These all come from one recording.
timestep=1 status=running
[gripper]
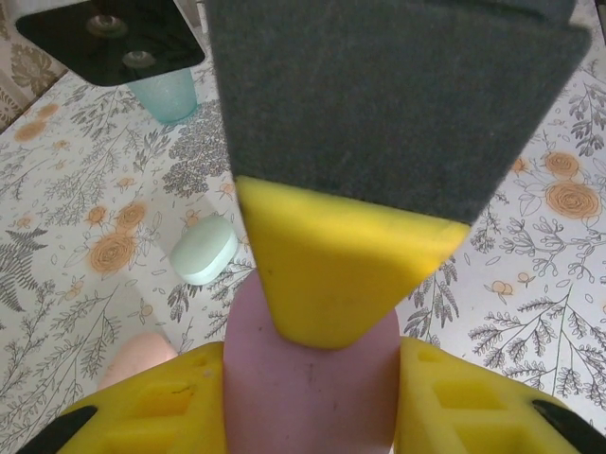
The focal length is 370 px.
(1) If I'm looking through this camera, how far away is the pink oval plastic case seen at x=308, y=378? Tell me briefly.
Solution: The pink oval plastic case seen at x=308, y=378 sits about 0.08 metres away.
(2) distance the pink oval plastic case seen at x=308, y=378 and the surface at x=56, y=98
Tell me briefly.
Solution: roughly 0.59 metres
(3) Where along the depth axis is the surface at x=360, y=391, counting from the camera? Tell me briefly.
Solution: 0.08 metres from the camera.
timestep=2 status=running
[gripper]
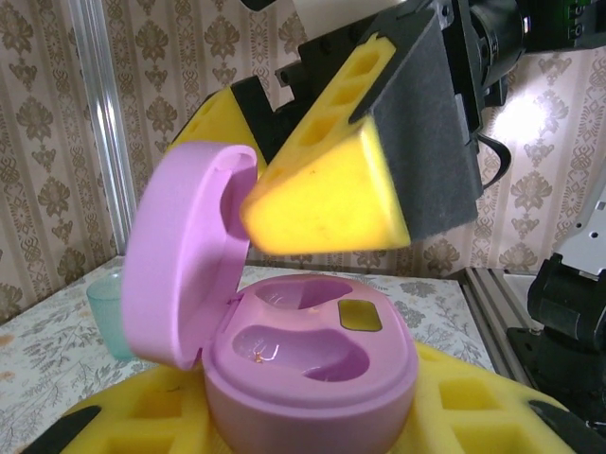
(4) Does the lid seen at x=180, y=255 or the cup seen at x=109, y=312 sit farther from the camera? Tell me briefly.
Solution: The cup.
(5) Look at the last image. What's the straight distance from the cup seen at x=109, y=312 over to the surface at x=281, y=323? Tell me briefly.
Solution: Roughly 0.44 metres.
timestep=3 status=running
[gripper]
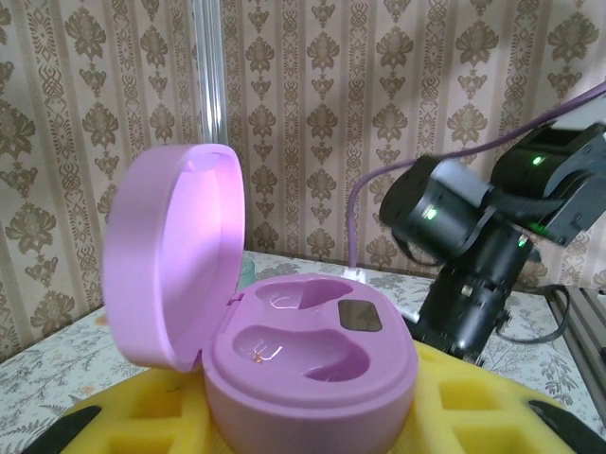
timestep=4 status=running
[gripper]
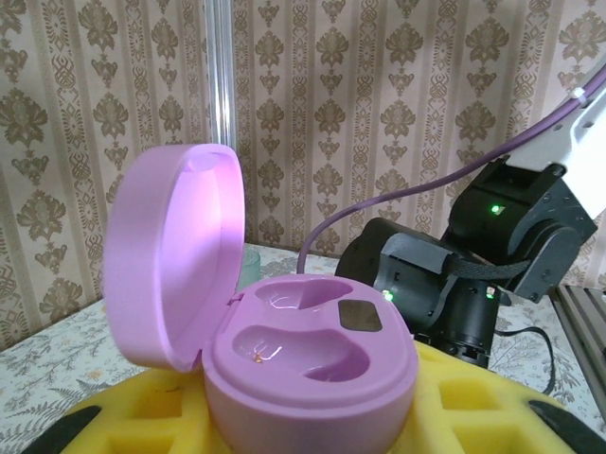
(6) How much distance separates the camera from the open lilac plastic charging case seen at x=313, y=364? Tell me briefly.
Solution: It's about 0.07 metres away.
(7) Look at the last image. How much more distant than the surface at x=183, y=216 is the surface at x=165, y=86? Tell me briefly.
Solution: It's 0.63 metres farther away.
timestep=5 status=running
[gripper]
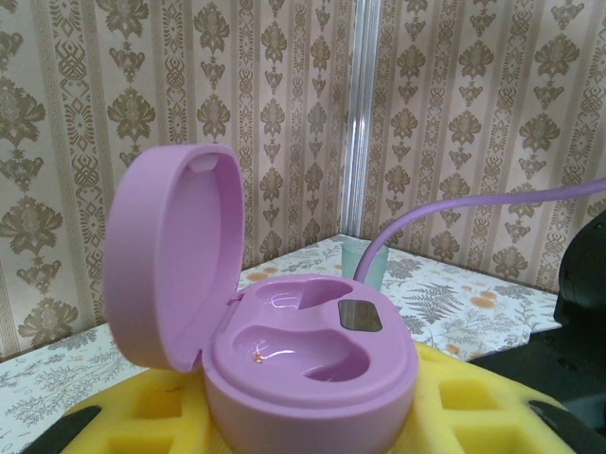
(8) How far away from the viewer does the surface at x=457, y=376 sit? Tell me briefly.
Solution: It's about 0.07 metres away.
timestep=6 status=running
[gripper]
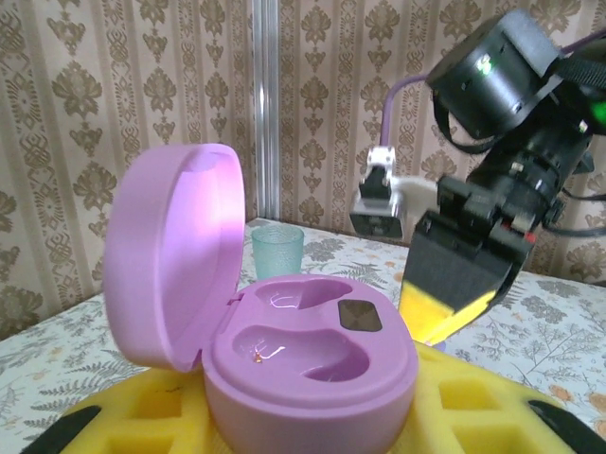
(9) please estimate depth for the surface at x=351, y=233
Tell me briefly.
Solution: The camera is 0.87 metres from the surface at x=351, y=233.
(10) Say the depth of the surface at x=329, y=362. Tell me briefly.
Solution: Estimated at 0.07 metres.
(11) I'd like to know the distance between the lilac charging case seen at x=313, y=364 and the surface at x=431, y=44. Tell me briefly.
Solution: Straight line: 0.75 metres.
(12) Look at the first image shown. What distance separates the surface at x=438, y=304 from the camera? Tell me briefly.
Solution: It's about 0.27 metres away.
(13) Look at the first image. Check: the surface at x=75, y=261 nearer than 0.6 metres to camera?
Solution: Yes.
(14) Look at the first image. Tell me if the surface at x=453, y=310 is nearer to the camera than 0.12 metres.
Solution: No.
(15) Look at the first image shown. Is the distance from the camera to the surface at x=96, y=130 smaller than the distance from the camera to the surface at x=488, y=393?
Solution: No.
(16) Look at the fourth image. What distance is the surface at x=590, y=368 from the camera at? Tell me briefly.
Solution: Somewhere near 0.47 metres.
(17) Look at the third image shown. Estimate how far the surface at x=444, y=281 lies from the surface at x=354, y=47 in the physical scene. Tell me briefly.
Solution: That's roughly 0.57 metres.
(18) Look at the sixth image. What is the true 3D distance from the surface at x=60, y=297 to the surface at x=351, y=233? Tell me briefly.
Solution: Estimated: 0.58 metres.
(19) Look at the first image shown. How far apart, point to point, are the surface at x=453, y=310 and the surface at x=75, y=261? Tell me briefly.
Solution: roughly 0.33 metres
